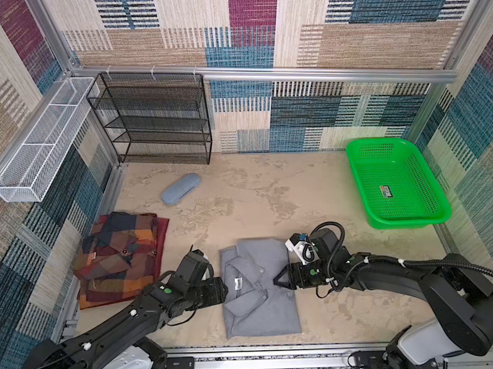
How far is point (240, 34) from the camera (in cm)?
89.6
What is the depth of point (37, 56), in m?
0.826
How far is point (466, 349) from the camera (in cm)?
46.4
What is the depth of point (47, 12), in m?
0.820
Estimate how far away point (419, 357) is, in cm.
61.3
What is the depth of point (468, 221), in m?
0.929
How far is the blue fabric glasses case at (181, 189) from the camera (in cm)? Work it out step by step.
Edges: (163, 204), (199, 174)
True span ≈ 17.6 cm
Span in pixels = √((199 - 163)² + (204 - 174)²) = 47 px
Focal length ≈ 300 px
Distance from the camera = focal length · true span / span in pixels = 300 · 17.6 / 47 = 112.3 cm
